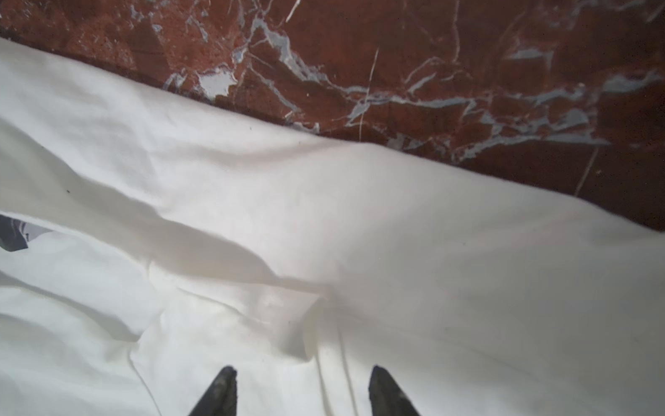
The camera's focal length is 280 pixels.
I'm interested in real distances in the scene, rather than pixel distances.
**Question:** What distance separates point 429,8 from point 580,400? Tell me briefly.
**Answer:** 0.166 m or so.

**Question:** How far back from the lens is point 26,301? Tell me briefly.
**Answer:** Maybe 0.168 m.

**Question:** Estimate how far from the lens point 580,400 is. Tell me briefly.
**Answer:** About 0.127 m.

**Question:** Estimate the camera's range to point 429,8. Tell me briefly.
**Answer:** I'd say 0.131 m.

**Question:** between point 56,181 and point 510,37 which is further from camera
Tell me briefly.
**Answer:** Point 56,181 is deeper.

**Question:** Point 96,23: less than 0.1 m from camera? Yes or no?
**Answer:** No

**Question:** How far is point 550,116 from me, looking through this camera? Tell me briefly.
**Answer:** Estimated at 0.128 m.

